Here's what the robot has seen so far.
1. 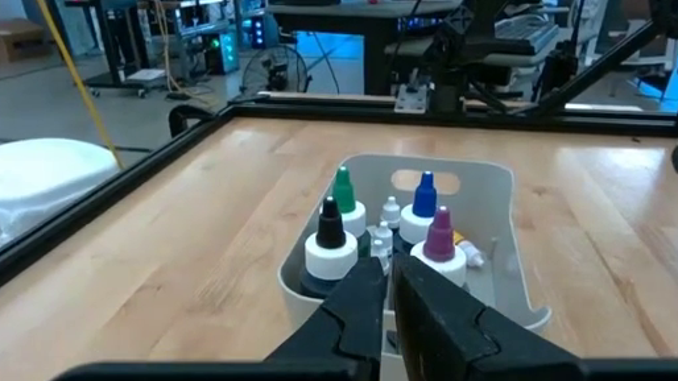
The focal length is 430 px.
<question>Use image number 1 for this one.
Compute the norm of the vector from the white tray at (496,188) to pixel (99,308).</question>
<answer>32.9 centimetres</answer>
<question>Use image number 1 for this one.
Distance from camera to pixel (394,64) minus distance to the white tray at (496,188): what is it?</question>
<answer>67.7 centimetres</answer>
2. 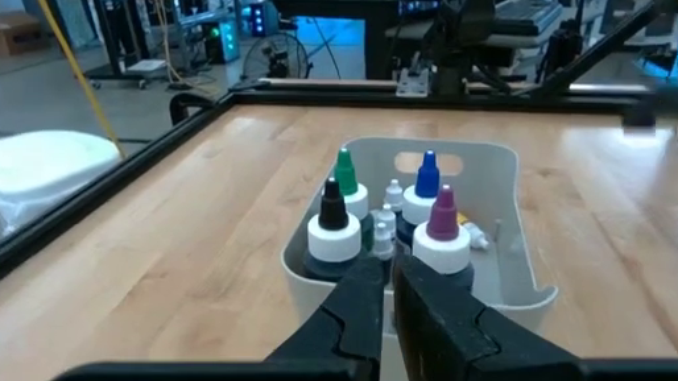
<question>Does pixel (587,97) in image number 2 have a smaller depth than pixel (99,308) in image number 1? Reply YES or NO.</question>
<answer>NO</answer>
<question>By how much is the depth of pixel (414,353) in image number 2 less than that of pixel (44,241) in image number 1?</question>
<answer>30.7 centimetres</answer>
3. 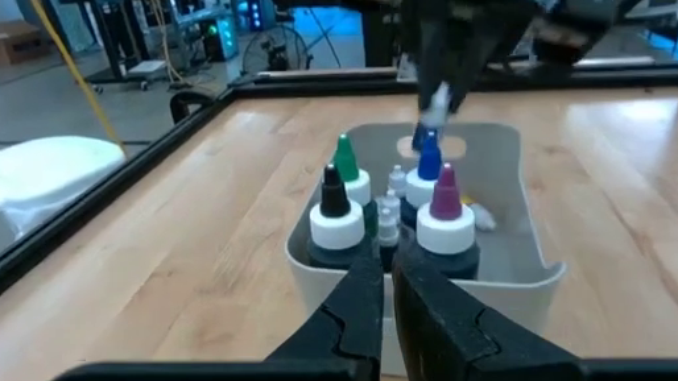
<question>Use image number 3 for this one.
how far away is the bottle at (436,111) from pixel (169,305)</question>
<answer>23.5 centimetres</answer>
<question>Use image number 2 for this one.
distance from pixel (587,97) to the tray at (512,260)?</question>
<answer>49.6 centimetres</answer>
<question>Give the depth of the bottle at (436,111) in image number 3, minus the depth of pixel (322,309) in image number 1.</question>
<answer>19.6 centimetres</answer>
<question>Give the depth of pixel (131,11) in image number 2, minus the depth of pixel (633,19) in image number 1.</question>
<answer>114.2 centimetres</answer>
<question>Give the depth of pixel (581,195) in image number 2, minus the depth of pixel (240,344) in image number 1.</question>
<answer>14.4 centimetres</answer>
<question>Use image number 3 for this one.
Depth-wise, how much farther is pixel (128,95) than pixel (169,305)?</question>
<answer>322.6 centimetres</answer>
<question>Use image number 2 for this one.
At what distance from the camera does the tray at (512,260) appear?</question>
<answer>29.3 centimetres</answer>
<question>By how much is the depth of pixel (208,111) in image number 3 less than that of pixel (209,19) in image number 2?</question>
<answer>309.3 centimetres</answer>
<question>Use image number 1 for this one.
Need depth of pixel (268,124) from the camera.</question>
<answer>70.8 centimetres</answer>
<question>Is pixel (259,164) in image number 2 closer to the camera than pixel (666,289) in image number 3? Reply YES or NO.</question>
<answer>NO</answer>
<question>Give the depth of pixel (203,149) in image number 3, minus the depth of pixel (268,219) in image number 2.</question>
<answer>14.6 centimetres</answer>
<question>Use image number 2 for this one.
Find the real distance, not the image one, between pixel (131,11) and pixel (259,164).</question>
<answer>375.1 centimetres</answer>
